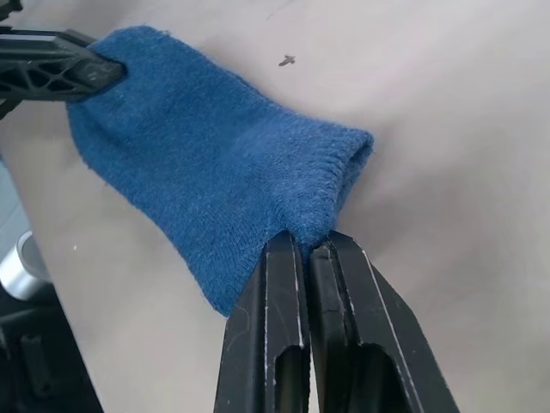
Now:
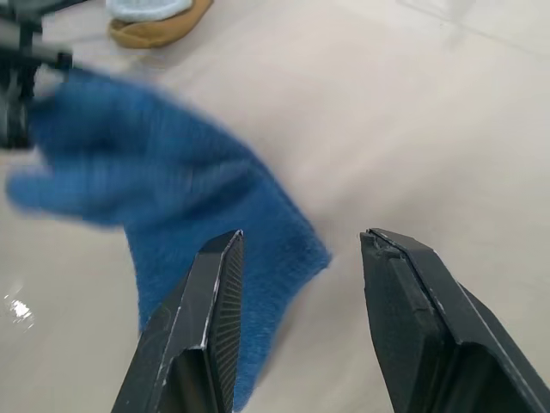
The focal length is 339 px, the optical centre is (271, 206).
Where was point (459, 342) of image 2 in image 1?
on the gripper
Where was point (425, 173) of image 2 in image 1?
out of view
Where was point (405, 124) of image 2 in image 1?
out of view
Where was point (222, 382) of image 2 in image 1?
on the gripper
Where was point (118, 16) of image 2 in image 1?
out of view
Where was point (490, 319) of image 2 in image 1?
on the gripper
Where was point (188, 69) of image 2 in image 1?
out of view
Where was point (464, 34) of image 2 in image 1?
out of view
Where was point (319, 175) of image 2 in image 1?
[487, 85]
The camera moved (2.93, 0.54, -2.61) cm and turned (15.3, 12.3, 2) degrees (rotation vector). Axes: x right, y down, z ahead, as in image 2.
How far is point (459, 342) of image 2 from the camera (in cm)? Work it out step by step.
In image 1: it moves with the camera, so can't triangulate
Estimated depth ≈ 5.5 cm
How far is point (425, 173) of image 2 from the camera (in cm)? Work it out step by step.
In image 1: out of view, so can't triangulate
Estimated depth ≈ 18.0 cm
